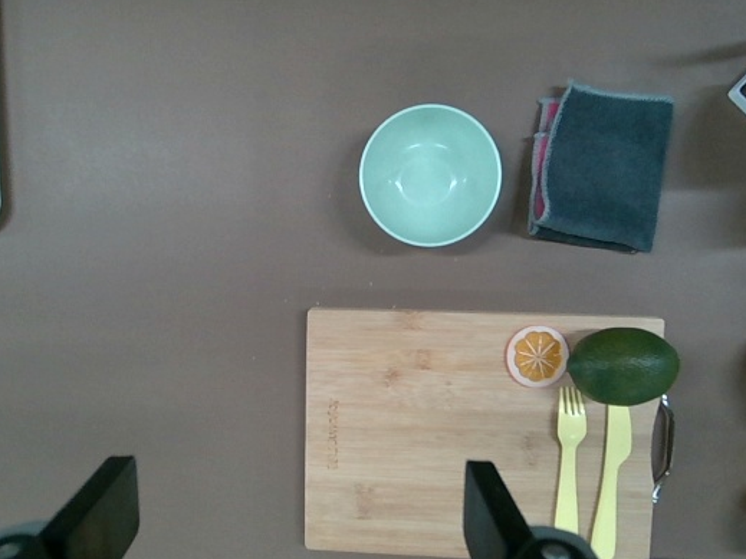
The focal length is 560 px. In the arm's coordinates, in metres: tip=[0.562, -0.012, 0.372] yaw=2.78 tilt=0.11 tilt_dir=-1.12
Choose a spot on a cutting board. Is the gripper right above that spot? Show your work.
Cutting board: pixel (414, 397)
Spot straight below the gripper: (358, 318)
Offset right in the picture ≈ 0.052 m
Offset up in the picture ≈ -0.075 m
Picture right, in the arm's axes = (cos(yaw), sin(yaw)) = (cos(2.78), sin(2.78)) = (-0.935, 0.354)
Picture up, in the arm's axes = (-sin(yaw), cos(yaw)) = (-0.354, -0.935)
Move = offset right * picture right + offset up * picture up = 0.052 * (-0.935, 0.354) + (-0.075) * (-0.354, -0.935) = (-0.022, 0.089) m
Goal = tip + move = (0.562, -0.012) + (-0.022, 0.089) = (0.540, 0.077) m
Length of the move = sqrt((-0.022)^2 + 0.089^2) = 0.092 m
Lined up (within 0.02 m)? 0.092 >= 0.02, so no
